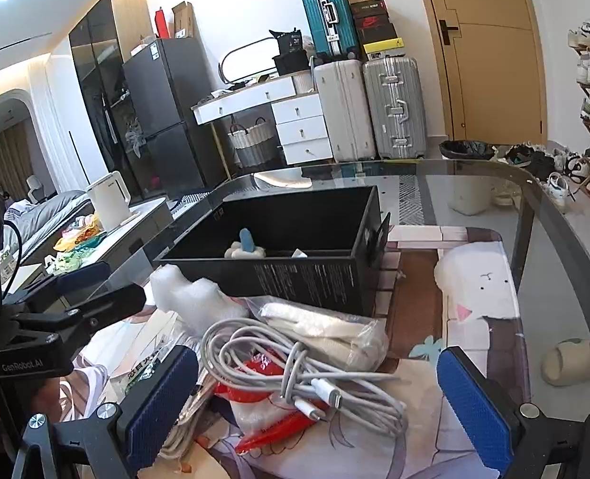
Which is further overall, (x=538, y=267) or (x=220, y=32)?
(x=220, y=32)

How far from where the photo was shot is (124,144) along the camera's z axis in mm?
2476

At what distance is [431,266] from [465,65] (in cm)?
228.8

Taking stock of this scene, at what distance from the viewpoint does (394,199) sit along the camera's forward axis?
1.346 feet

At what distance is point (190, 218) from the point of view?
607 mm

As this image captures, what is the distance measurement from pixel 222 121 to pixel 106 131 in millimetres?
1340

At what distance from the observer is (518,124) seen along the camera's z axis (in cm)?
172.6

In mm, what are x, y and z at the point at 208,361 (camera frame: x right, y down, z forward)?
(-56, 75, 165)

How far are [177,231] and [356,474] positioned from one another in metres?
0.538

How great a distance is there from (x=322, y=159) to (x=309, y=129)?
9.63 inches

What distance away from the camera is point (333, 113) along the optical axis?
178.6 centimetres

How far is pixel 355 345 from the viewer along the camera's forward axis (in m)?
0.144

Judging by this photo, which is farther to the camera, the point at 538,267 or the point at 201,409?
the point at 538,267

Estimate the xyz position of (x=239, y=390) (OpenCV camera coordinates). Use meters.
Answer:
(-0.034, 0.088, 0.154)

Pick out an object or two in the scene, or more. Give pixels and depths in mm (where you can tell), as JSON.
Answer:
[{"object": "red-and-white packet", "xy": [266, 396], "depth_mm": 157}, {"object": "coiled white cable", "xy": [304, 367]}, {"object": "box", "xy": [304, 268], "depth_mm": 187}]

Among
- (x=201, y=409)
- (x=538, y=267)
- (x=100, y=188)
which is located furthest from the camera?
(x=100, y=188)

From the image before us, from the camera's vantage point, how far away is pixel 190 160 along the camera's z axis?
7.409 feet

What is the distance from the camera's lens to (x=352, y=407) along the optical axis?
0.125 meters
